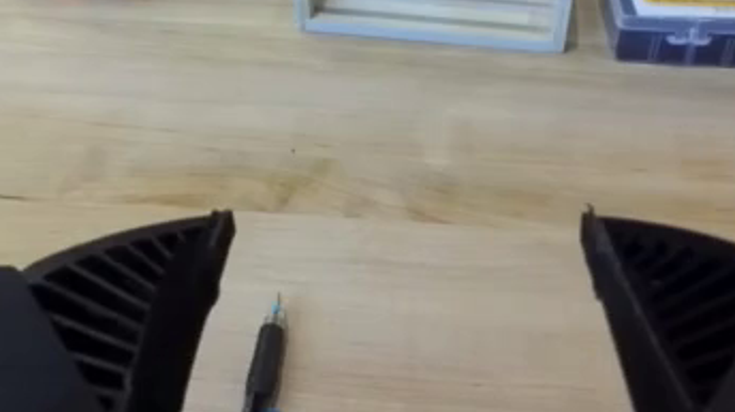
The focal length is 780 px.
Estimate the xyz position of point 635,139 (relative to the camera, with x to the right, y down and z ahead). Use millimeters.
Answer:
(157, -39, 451)

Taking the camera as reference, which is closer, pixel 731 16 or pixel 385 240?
pixel 385 240

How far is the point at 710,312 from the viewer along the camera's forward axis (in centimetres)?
13.7

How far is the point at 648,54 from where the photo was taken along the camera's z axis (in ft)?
1.644

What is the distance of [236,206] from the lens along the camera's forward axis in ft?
1.364

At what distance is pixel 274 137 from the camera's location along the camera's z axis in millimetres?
456

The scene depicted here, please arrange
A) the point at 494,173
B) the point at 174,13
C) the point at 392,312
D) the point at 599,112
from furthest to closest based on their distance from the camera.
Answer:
the point at 174,13, the point at 599,112, the point at 494,173, the point at 392,312

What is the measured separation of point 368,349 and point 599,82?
25.2 cm

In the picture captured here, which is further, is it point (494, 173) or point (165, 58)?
point (165, 58)

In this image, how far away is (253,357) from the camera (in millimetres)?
347

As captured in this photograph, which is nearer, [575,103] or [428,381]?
[428,381]

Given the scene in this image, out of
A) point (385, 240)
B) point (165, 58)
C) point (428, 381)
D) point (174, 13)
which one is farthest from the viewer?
point (174, 13)

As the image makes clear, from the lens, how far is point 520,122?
46.3 centimetres

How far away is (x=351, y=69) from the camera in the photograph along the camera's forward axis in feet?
1.664

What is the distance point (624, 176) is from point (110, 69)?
0.328 metres

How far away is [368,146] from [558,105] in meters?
0.123

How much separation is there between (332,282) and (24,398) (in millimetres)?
260

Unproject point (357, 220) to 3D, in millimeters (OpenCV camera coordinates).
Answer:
(-5, 7, 406)

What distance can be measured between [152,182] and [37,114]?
103 millimetres

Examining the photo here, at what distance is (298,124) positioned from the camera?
0.466 metres

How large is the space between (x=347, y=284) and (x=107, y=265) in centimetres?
22.3

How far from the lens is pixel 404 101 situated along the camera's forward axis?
481mm

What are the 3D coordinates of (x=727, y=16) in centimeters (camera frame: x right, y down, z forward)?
(22.8, -12.1, 48.1)
